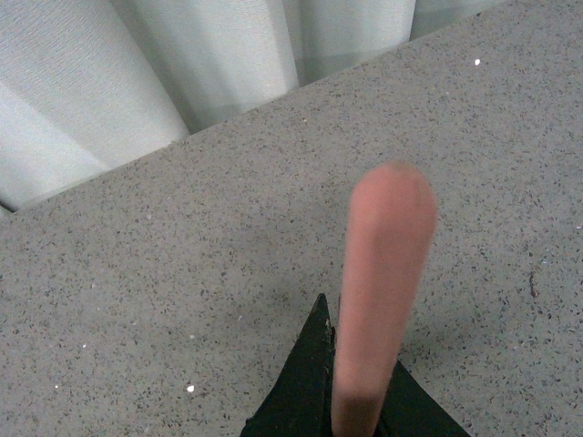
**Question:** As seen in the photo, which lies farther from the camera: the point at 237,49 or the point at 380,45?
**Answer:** The point at 380,45

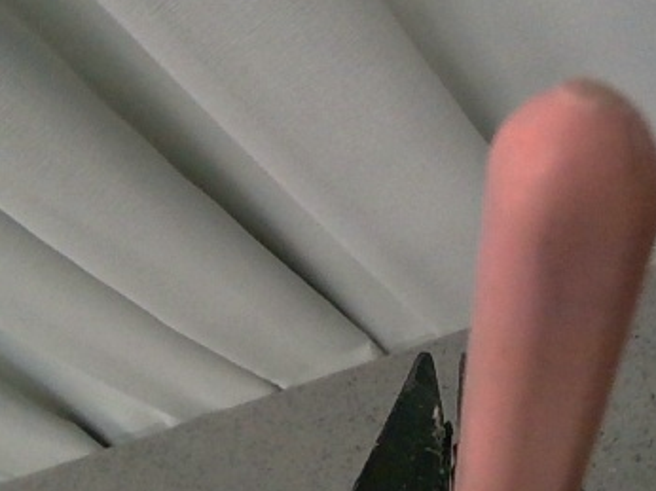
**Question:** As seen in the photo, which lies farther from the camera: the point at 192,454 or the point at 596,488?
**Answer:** The point at 192,454

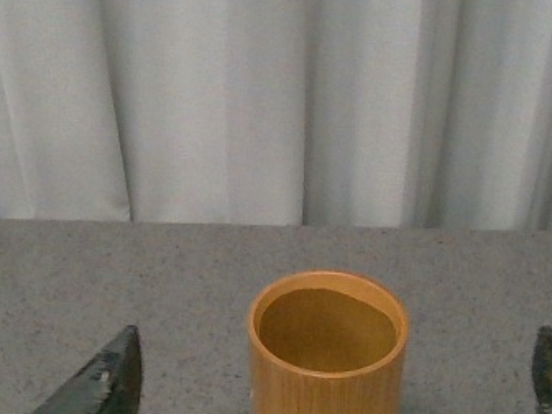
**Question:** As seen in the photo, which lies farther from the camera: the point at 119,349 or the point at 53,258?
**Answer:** The point at 53,258

